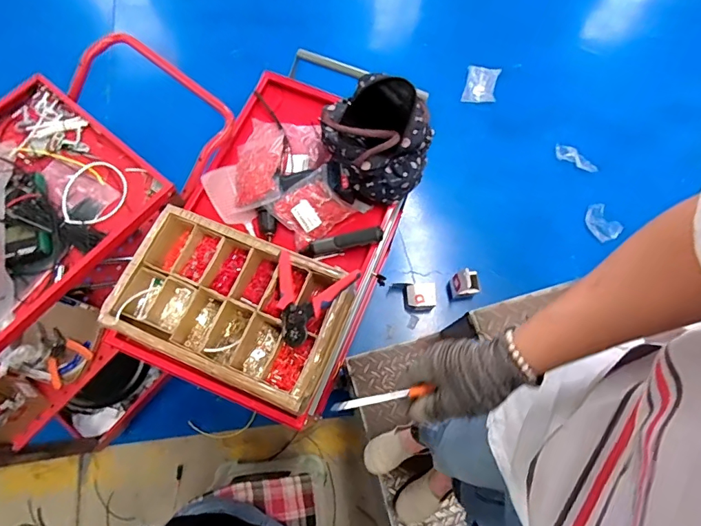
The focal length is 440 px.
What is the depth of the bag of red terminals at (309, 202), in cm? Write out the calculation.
Edge pixels: (295, 249), (353, 207)
Actual size parallel to the image plane: about 15.4 cm
Size in the image = sqrt((353 - 295)^2 + (249 - 207)^2) = 72 px
Depth = focal length * actual size / size in the image = 440 * 15.4 / 72 = 94.1 cm
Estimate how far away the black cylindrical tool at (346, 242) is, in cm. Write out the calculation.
Edge pixels: (299, 253), (383, 232)
Actual size parallel to the image plane: about 18.3 cm
Size in the image = sqrt((383 - 299)^2 + (253 - 232)^2) = 87 px
Depth = focal length * actual size / size in the image = 440 * 18.3 / 87 = 92.6 cm
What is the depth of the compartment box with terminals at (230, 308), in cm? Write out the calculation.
Edge pixels: (134, 253), (334, 344)
Actual size parallel to the image plane: about 40.9 cm
Size in the image = sqrt((334 - 134)^2 + (344 - 253)^2) = 220 px
Depth = focal length * actual size / size in the image = 440 * 40.9 / 220 = 81.8 cm
